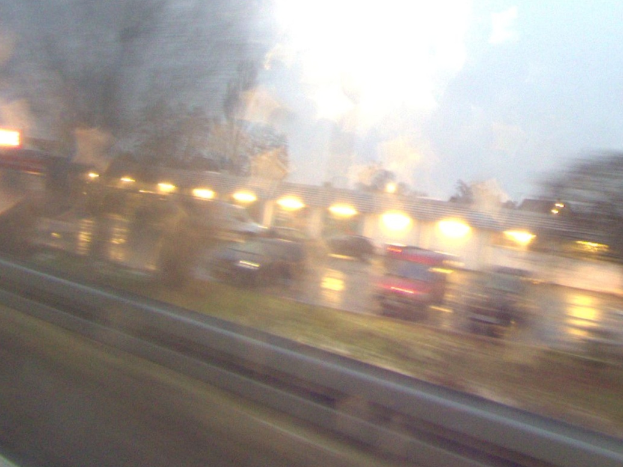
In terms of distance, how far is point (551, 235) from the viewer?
46.5ft

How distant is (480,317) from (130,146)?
9.57 m

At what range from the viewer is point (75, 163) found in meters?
9.92

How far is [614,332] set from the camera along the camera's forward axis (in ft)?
51.7

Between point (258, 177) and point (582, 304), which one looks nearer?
point (582, 304)

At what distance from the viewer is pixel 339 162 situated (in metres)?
16.0

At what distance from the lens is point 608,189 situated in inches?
559

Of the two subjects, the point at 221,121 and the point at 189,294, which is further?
the point at 189,294

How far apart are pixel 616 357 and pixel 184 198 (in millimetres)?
12585

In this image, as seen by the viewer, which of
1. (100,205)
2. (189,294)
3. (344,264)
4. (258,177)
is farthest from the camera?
(258,177)

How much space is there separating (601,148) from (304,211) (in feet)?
127

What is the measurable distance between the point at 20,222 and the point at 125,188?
13317 millimetres

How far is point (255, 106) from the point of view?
424 inches

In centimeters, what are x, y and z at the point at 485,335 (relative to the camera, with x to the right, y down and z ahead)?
(452, 258, 1499)

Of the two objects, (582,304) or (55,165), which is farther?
(582,304)

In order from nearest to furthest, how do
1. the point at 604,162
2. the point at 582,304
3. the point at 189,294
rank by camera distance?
the point at 604,162 < the point at 189,294 < the point at 582,304

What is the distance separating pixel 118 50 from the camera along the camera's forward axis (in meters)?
9.27

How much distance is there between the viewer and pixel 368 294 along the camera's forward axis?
54.1 feet

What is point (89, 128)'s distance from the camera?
9.62 metres

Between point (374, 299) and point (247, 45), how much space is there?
27.9 ft

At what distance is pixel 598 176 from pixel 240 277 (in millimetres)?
10914

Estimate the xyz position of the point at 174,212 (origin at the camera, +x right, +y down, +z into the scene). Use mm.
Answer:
(-3852, -603, 18037)

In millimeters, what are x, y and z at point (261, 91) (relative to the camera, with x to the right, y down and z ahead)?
(-866, -2458, 10916)
